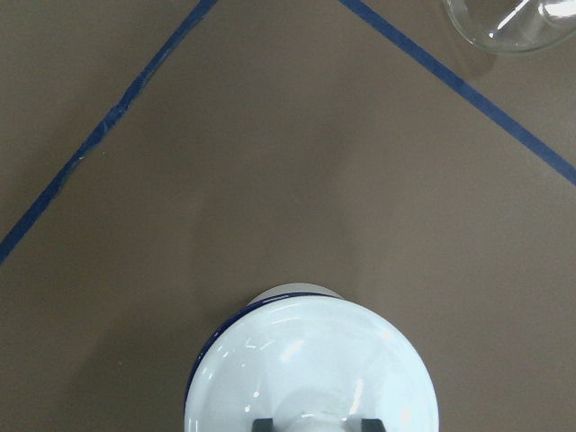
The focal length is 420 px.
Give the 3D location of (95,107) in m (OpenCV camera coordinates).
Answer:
(-0.138, -0.079, 0.299)

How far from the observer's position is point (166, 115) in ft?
0.979

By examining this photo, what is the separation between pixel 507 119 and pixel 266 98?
0.171 meters

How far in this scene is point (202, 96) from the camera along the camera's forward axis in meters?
0.299

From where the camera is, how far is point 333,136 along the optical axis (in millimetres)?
297

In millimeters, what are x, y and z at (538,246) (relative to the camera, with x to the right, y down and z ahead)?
(176, 20, 293)

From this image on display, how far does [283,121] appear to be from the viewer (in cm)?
29.8

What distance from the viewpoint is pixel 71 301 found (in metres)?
0.294

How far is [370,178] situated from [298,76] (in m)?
0.089

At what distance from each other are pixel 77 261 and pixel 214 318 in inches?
4.12

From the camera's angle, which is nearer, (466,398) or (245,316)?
(245,316)

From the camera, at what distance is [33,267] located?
0.295 meters

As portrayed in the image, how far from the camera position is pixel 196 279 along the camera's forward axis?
29.4cm

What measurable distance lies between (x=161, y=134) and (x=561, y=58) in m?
0.291

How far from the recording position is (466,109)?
297mm

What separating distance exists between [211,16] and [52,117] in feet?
0.444

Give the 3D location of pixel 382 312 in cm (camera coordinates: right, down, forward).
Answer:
(6.6, 6.6, 29.2)

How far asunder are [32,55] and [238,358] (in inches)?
10.70

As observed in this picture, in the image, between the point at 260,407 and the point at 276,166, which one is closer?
the point at 260,407

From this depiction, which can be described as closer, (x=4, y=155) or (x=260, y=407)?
(x=260, y=407)

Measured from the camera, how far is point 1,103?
0.300 m
